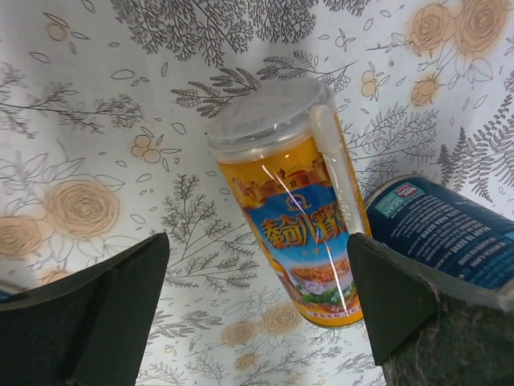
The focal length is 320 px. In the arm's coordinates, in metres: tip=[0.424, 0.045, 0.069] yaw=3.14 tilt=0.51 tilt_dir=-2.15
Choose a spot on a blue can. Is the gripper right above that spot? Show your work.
Blue can: pixel (426, 221)
Going straight down, the gripper lands at: (249, 218)
Offset right in the image ~ 0.113 m
Offset up in the image ~ -0.019 m
Image right, in the arm's axes = (cos(yaw), sin(yaw)) = (cos(3.14), sin(3.14)) = (-1.000, 0.002)
Image up, in the arm's axes = (-sin(yaw), cos(yaw)) = (-0.002, -1.000)
Move = offset right * image right + offset up * image up = 0.113 * (-1.000, 0.002) + (-0.019) * (-0.002, -1.000) = (-0.113, 0.019) m
New position = tip + move = (0.424, 0.045) + (-0.113, 0.019) = (0.311, 0.064) m
Distance to move = sqrt((-0.113)**2 + 0.019**2) = 0.115 m
Lined up (within 0.02 m)? 0.115 >= 0.02, so no
